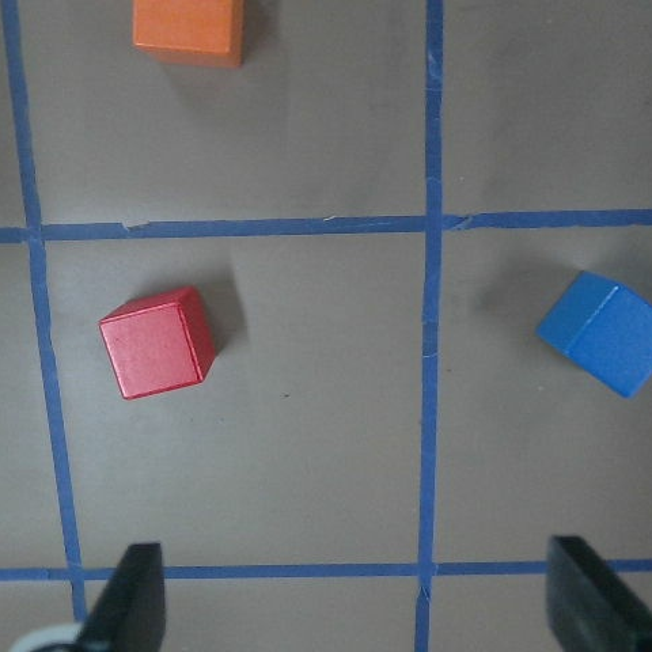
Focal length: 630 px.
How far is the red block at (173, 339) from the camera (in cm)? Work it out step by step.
True span ≈ 6.1 cm
Edges: (110, 356), (208, 330)
Span in the image = sqrt((208 - 110)^2 + (356 - 330)^2) = 101 px
Distance = focal length * true span / span in the image = 630 * 6.1 / 101 = 38.0 cm
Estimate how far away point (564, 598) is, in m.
0.135
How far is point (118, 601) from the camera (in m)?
0.119
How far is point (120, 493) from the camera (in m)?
0.433
